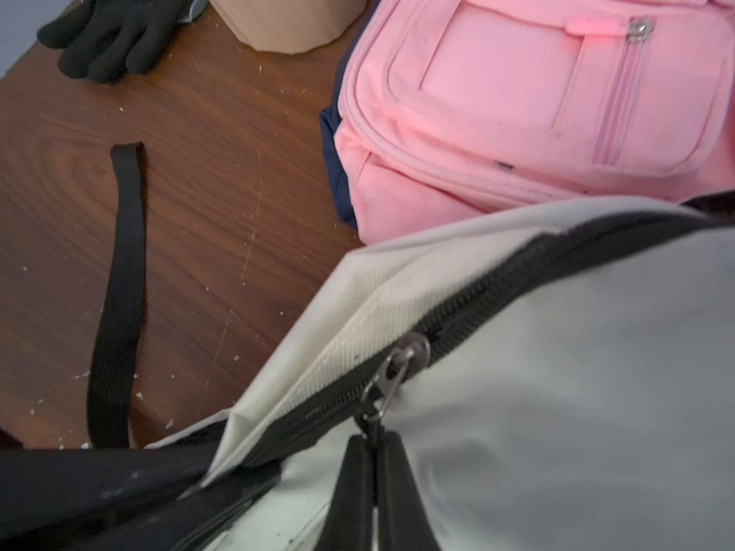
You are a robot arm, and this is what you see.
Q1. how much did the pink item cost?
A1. I can't tell its price from the photo.

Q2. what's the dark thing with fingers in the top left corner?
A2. It looks like a black glove lying on the wood surface.

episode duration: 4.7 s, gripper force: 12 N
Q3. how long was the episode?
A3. The episode lasted 4.7 s.

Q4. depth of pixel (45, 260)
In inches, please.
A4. 10.4

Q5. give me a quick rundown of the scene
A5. A dark gripper is at the metal zipper pull of a white bag with a black zipper. Behind it are a pink backpack, a black glove and a loose black strap on a brown wood-grain surface. Small pale specks are scattered over the wood.

